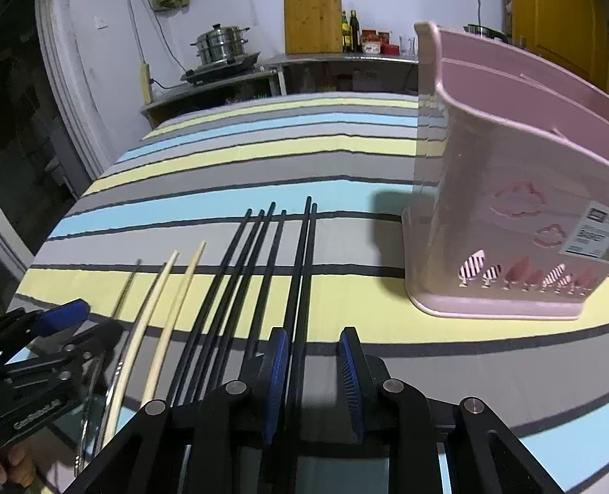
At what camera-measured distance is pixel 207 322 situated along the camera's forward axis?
0.495 ft

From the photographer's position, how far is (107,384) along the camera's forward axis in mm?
122

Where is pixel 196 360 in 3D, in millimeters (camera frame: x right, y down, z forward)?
(-62, 63, 134)

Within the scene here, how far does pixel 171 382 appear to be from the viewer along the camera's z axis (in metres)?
0.125

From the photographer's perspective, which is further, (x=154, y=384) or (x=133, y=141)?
(x=133, y=141)

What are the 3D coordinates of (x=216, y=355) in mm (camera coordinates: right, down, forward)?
(-49, 59, 135)

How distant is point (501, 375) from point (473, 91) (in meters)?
0.166

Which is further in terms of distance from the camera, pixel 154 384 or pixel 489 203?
pixel 154 384

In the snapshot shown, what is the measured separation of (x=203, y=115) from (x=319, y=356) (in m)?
0.516

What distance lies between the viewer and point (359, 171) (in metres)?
0.245

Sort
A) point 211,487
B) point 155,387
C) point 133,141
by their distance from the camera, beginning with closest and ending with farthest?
1. point 211,487
2. point 155,387
3. point 133,141

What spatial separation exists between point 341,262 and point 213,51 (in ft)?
4.397

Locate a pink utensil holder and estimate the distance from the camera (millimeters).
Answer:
[518, 204], 82 millimeters

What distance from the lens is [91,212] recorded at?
0.270m

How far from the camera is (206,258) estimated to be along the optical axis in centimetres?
18.7

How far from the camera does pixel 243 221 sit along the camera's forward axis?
0.693 ft

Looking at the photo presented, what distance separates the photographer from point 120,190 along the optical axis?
29.3 centimetres

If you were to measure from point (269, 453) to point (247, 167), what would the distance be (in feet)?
0.838
